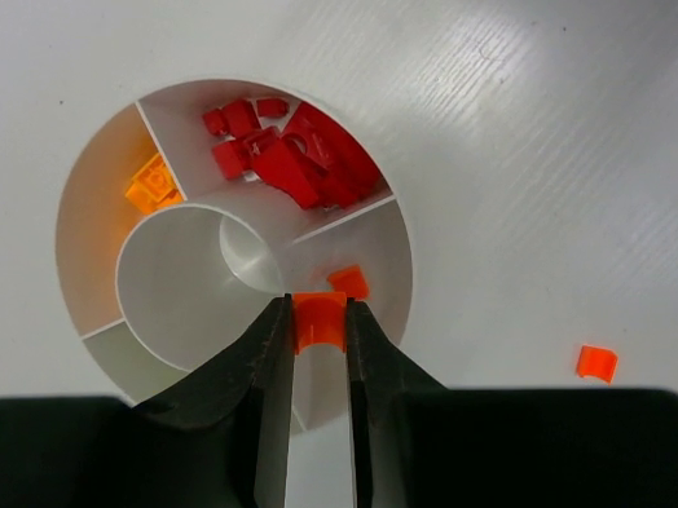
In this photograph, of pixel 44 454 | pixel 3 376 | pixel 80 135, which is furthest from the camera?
pixel 3 376

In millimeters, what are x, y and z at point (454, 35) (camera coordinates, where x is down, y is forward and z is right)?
(-109, 249, 58)

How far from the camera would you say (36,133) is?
29.6 cm

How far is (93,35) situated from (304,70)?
0.397 ft

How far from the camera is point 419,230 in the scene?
27.4 cm

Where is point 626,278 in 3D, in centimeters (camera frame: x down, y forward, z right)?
(1.3, 26.3, 15.1)

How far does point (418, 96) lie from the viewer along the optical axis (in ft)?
0.85

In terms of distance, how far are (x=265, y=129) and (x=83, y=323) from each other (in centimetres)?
11.7

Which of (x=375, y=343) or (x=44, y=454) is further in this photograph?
(x=375, y=343)

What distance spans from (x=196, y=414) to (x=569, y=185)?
238 mm

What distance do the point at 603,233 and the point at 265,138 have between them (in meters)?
0.18

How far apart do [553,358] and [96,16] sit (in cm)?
31.4

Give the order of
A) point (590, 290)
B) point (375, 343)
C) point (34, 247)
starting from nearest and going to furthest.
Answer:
point (375, 343) → point (590, 290) → point (34, 247)

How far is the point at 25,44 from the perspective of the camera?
0.934 ft

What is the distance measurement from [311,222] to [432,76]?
0.11m

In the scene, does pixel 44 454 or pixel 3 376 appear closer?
pixel 44 454

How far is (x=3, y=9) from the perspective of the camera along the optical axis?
0.28m

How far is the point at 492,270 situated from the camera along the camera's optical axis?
27.3 cm

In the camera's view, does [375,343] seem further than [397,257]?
No

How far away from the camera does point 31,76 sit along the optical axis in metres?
0.29

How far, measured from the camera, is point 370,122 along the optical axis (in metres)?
0.27

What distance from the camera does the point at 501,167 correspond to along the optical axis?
0.26 meters

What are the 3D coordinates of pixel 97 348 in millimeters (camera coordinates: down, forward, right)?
(41, 219, -104)
